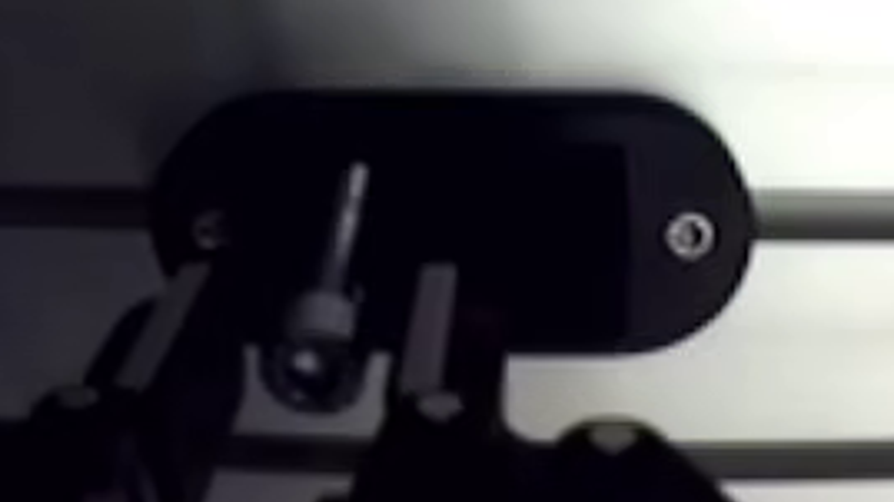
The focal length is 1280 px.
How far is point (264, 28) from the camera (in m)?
0.214
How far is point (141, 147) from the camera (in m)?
0.221
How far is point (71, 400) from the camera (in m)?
0.132
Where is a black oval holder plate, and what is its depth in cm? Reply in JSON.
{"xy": [533, 187], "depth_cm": 20.8}
